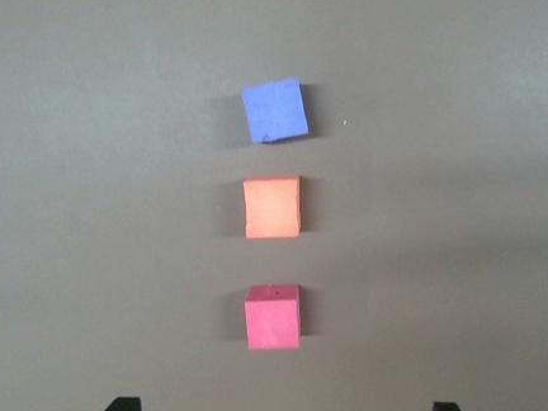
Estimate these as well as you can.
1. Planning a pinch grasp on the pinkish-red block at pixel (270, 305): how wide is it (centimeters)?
6.1 centimeters.
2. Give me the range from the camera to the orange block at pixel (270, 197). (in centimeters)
54.3 centimeters.
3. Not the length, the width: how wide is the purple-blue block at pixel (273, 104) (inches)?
2.3 inches.
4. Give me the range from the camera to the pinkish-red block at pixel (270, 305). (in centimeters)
56.9 centimeters.
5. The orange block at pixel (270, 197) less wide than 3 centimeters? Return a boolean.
False
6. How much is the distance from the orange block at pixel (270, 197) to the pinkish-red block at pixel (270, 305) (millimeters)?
125 millimeters.
